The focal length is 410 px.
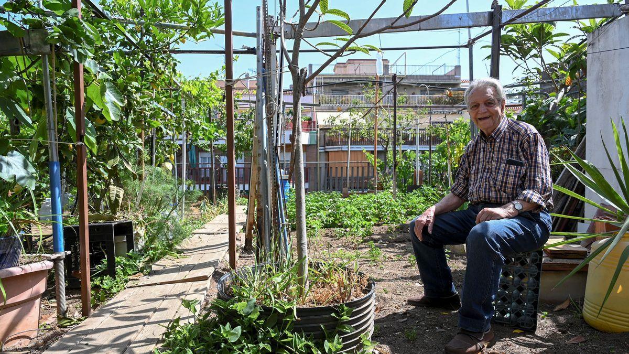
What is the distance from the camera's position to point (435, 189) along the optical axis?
7.67 metres

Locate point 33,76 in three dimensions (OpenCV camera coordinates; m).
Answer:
(-1.67, -0.60, 2.45)

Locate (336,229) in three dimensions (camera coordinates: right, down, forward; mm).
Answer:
(272, 645, 5016)

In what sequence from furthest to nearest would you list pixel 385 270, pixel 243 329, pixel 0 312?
pixel 385 270, pixel 0 312, pixel 243 329

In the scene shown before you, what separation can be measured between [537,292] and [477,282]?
450 mm

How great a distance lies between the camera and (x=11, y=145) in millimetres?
2193

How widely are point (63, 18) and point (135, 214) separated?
1.86 m

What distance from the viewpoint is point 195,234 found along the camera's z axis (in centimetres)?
473

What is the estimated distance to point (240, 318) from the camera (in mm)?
1591

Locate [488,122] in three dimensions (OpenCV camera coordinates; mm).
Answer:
(934, -292, 2205)

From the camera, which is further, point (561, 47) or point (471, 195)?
point (561, 47)

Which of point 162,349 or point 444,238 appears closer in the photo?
point 162,349

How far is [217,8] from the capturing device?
3.75 metres

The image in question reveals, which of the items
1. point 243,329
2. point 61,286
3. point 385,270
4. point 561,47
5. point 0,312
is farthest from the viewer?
point 561,47

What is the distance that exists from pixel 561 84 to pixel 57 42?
5157mm

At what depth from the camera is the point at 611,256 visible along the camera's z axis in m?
2.01

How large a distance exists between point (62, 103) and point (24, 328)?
4.74ft

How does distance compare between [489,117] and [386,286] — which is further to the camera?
[386,286]

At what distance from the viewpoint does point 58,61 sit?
2219mm

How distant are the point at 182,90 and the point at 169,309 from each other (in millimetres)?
3308

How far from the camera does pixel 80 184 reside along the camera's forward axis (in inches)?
84.9

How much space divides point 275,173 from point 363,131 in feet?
41.2

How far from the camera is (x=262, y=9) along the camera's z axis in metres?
3.41
